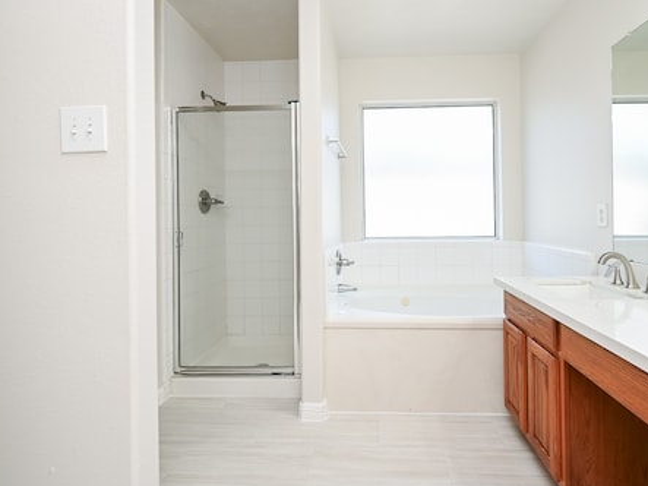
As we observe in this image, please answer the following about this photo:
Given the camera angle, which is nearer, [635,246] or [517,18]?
[635,246]

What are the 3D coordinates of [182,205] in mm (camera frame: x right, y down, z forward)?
(-925, -257, 2845)

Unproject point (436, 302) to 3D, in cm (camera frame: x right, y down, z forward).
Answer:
(89, 45, 318)

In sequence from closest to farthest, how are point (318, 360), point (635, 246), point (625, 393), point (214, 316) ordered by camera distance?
point (625, 393) → point (635, 246) → point (318, 360) → point (214, 316)

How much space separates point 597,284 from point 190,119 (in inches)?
103

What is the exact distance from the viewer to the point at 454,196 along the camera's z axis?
3.50m

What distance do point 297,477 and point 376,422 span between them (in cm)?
59

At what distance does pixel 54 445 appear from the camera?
1244 millimetres

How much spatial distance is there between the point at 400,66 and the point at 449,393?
253 centimetres

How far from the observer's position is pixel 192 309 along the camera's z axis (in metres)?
2.95

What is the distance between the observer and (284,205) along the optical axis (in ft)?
9.58

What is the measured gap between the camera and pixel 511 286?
1.95 metres

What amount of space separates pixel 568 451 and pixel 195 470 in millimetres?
1531

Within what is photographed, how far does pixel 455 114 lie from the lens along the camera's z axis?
3441mm

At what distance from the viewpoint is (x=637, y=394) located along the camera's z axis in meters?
1.02

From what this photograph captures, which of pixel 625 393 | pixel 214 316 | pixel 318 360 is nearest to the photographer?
pixel 625 393

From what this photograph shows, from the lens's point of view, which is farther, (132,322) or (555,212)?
(555,212)

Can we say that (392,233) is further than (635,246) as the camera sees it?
Yes

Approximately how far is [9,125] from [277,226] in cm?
184

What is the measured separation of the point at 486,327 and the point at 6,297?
6.74ft

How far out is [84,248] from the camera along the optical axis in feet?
3.94

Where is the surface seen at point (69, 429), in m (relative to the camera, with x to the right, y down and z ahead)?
(-0.68, 0.50, 1.23)

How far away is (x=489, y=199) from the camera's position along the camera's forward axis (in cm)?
347
